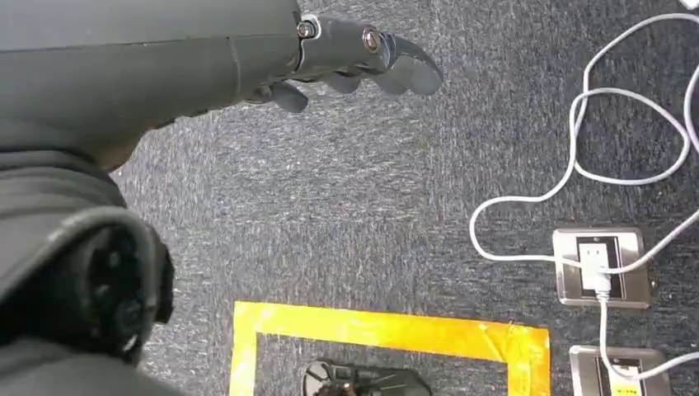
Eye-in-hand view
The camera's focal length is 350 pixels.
whether point (409, 365) is farther from the viewer than point (209, 261) No
From the camera's point of view, is point (281, 310) or point (532, 54) farther away? Reply in plain English. Of point (532, 54) and point (281, 310), the one sitting further away is point (281, 310).
What's the distance from my viewpoint to point (676, 218) (cm)? Reply in plain English. As far as I can tell, point (676, 218) is 51.0 cm from the camera.
Estimate depth: point (159, 216). (in cm) Reply in plain English. Point (159, 216) sits 91.8 cm from the camera.
Depth of point (291, 234) from the viewer (cm)? Reply in plain English. The distance between the lens and point (291, 234) is 75.8 cm.
Could you tell me how far apart point (209, 261) and point (291, 234) really are (cm)? Reply in plain English. Straight-line distance, point (209, 261) to point (291, 234): 23.2 cm.
